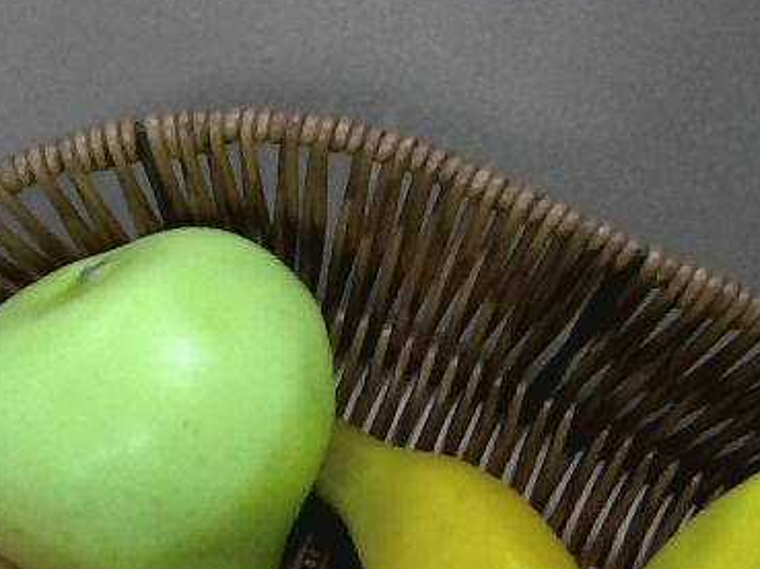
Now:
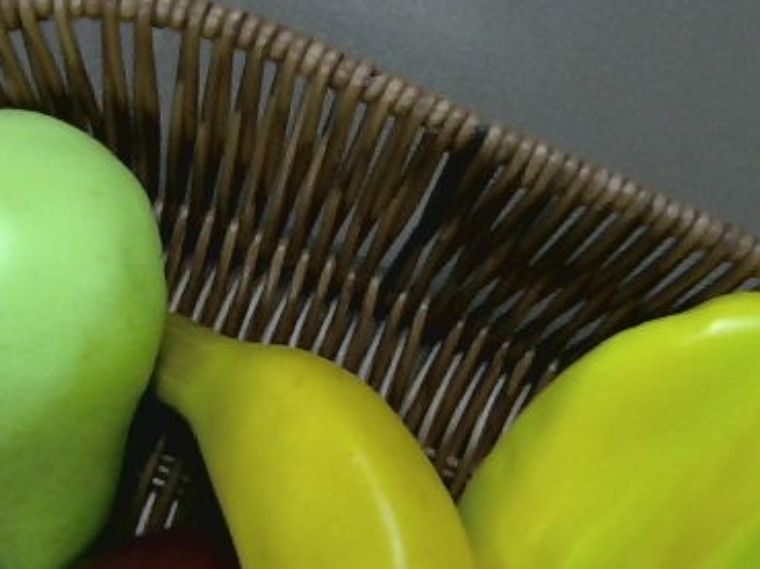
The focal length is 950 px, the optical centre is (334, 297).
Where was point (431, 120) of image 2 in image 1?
[591, 243]
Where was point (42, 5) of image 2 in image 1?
[230, 130]
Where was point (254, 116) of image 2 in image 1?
[416, 232]
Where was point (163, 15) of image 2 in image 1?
[340, 141]
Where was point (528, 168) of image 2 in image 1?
[686, 291]
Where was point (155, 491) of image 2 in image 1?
out of view
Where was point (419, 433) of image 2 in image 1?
[562, 540]
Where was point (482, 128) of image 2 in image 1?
[642, 252]
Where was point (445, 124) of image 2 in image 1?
[606, 247]
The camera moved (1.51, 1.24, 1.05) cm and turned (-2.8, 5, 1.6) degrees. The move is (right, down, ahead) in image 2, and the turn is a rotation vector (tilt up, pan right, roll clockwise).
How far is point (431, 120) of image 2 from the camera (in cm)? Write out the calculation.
Match in image 1: (591, 243)
Lens distortion: small
With the camera's turn undone = (591, 243) rotated by (2.8, -5, -1.6) degrees = (503, 192)
Disparity in x = 503 - 431 = 72 px
Pixels from centre = 503 - 334 = 169 px
Depth = (focal length * move right - pixels from centre * move ahead) / disparity = (950 * 1.51 - 169 * 1.05) / 72 = (1434.5 - 177.45) / 72 = 1257.05 / 72 = 17.5 cm
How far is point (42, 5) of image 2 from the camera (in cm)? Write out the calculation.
Match in image 1: (230, 130)
Lens distortion: small
With the camera's turn undone = (230, 130) rotated by (2.8, -5, -1.6) degrees = (138, 83)
Disparity in x = 138 - 42 = 96 px
Pixels from centre = 138 - 334 = -196 px
Depth = (focal length * move right - pixels from centre * move ahead) / disparity = (950 * 1.51 - (-196) * 1.05) / 96 = (1434.5 - (-205.8)) / 96 = 1640.3 / 96 = 17.1 cm
